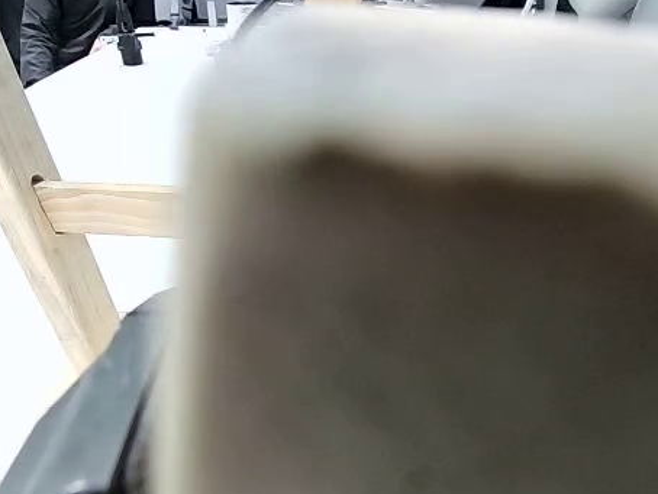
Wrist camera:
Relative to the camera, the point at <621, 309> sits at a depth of 3.7 cm.
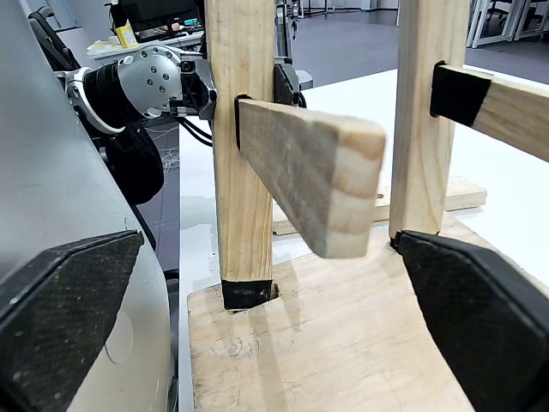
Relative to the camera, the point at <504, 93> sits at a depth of 12.2 cm.
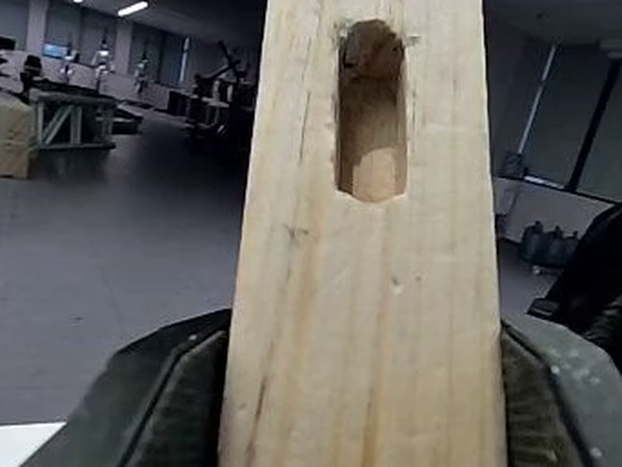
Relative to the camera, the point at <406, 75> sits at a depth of 9.3 cm.
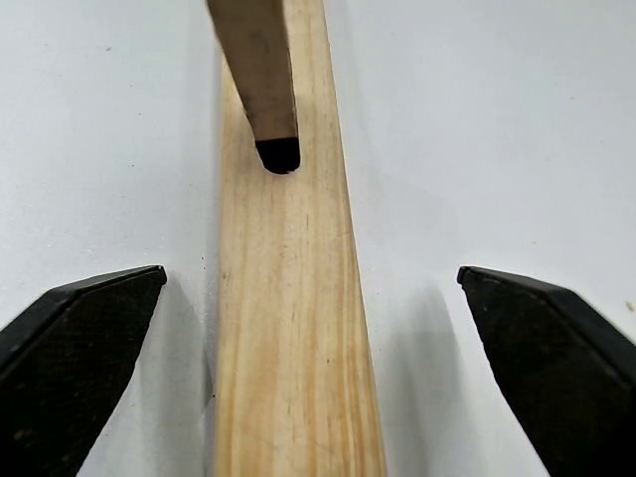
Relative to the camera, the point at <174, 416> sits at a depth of 8.5 cm.
